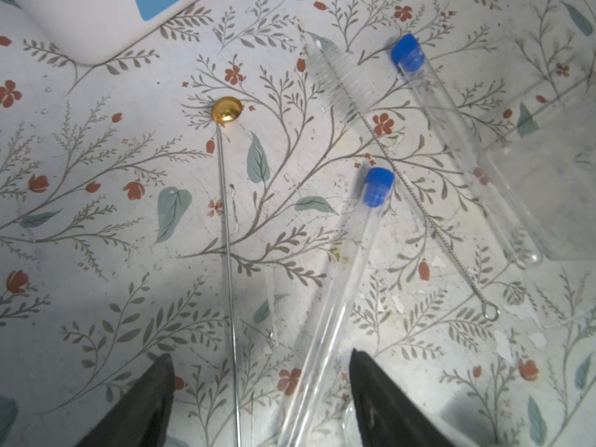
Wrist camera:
Relative to the claw's center line in the wrist camera, how far up or down is the cap @ (407, 53)? (Unit: meters) Up by 0.108 m
Distance the end effector must still advance to draw level with the cap @ (407, 53)? (Unit: meters) 0.138 m
How far do I shift left or right to line up with the cap @ (407, 53)? (Unit: meters) Right by 0.101 m
